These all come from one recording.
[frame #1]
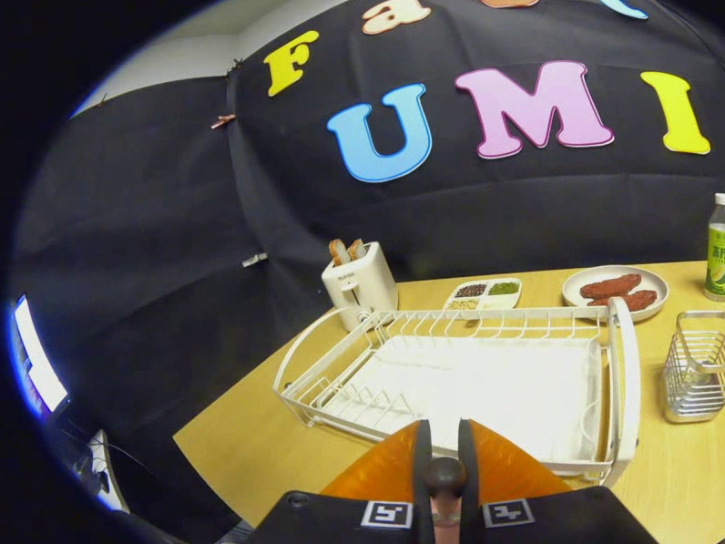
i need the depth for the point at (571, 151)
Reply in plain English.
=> Looks like 0.509m.
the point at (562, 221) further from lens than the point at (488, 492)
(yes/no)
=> Yes.
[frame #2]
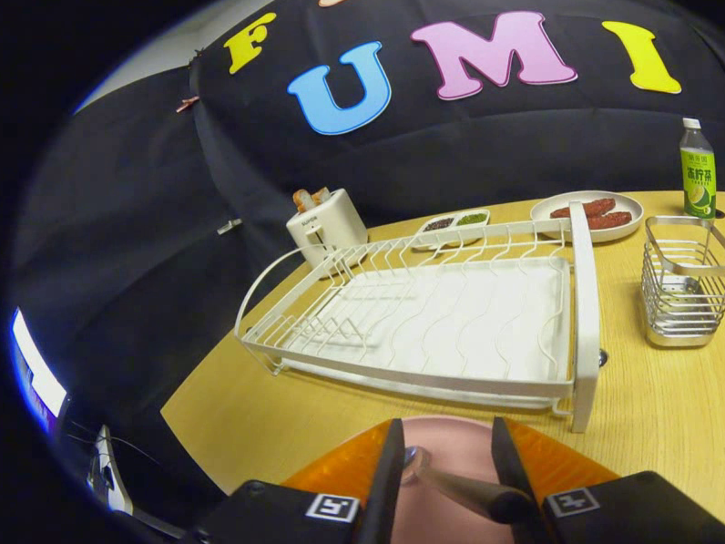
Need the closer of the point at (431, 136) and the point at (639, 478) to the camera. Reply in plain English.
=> That would be the point at (639, 478).
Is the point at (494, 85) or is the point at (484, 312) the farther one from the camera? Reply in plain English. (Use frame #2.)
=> The more distant is the point at (494, 85).
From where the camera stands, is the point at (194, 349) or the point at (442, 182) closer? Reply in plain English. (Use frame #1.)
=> Going with the point at (442, 182).
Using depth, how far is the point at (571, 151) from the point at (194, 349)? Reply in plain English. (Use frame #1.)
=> 1.197m
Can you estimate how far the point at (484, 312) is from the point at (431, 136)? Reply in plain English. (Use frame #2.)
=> They're about 0.552m apart.
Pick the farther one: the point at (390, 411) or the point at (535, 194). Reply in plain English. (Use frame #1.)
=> That would be the point at (535, 194).
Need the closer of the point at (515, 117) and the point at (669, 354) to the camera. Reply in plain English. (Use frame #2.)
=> Should be the point at (669, 354).
